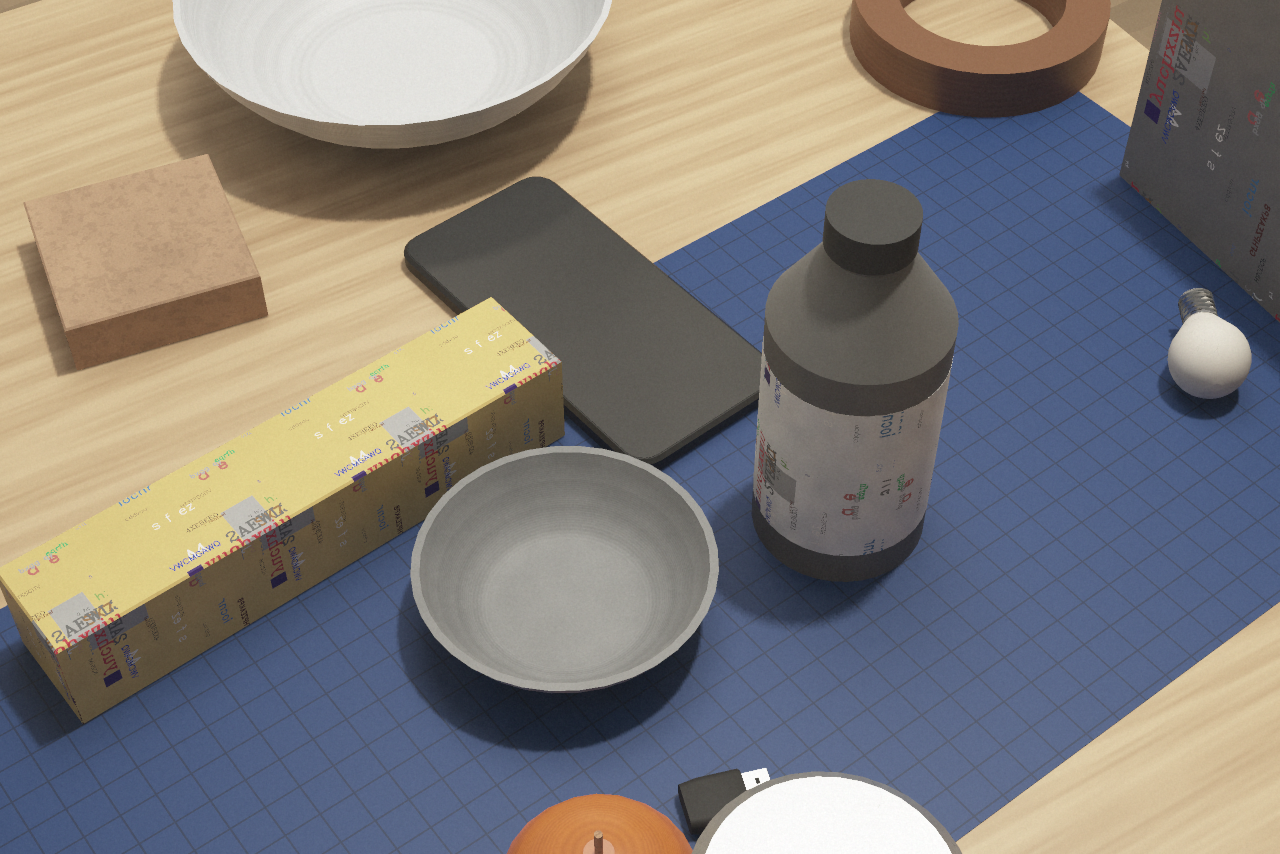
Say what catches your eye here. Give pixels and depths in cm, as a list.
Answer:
- bottle [852, 391]: 61.1 cm
- box [145, 260]: 76.1 cm

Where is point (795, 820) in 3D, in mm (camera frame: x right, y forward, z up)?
(40, 496, -101)

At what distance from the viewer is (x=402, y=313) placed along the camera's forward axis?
0.774 meters

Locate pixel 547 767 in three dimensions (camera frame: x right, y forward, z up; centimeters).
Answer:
(-3.0, 63.4, -11.2)

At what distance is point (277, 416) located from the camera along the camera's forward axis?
68.0cm

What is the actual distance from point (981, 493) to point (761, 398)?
0.356 feet

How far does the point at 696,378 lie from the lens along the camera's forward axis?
73.9 centimetres

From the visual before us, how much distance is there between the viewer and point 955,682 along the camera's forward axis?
65.6 cm

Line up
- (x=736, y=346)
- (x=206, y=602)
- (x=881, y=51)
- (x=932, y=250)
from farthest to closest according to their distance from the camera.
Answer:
(x=881, y=51) > (x=932, y=250) > (x=736, y=346) > (x=206, y=602)

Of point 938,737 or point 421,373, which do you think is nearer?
point 938,737

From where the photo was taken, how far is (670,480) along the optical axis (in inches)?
26.78

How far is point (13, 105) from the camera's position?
2.823 feet

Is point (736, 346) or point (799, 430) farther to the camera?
point (736, 346)

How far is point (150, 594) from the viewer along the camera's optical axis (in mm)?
629

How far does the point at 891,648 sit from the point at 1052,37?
32.6 centimetres

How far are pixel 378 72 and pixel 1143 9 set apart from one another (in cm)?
175.2

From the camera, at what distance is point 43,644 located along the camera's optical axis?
24.63 inches

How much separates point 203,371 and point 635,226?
18.8 centimetres
